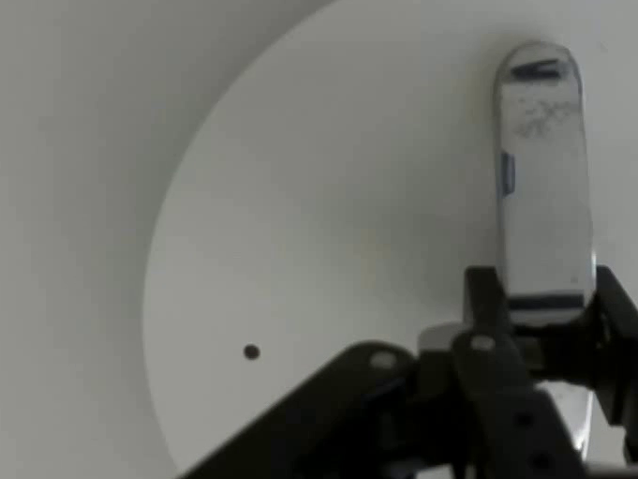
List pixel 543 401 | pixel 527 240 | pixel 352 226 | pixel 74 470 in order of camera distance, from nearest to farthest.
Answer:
1. pixel 543 401
2. pixel 527 240
3. pixel 352 226
4. pixel 74 470

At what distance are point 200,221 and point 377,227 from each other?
0.046 meters

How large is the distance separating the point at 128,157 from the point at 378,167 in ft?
0.319

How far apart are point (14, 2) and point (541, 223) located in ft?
0.590

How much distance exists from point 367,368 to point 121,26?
16.1 cm

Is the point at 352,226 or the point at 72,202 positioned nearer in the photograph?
the point at 352,226

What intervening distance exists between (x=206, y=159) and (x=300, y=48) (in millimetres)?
37

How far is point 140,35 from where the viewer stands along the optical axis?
0.752 feet

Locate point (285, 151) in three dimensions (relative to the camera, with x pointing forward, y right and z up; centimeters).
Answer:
(18.1, -0.8, 2.3)

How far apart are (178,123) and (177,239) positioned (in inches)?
2.37

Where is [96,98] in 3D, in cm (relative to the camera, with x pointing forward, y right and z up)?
(23.5, -7.1, 4.6)

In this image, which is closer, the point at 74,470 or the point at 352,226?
the point at 352,226

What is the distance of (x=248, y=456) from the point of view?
0.321ft

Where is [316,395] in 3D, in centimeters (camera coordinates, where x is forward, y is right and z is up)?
(11.1, 0.0, -2.5)

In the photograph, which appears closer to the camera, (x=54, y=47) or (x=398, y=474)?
(x=398, y=474)

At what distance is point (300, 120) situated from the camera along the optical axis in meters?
0.179

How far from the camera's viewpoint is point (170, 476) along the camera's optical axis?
0.845 feet

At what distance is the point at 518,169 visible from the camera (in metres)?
0.159

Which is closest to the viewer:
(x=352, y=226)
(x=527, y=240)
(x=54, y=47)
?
(x=527, y=240)

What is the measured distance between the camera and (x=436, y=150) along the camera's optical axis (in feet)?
0.579

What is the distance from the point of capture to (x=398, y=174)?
0.587 ft

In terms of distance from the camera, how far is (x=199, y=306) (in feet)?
0.624

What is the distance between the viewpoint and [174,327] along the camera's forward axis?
19.2 cm
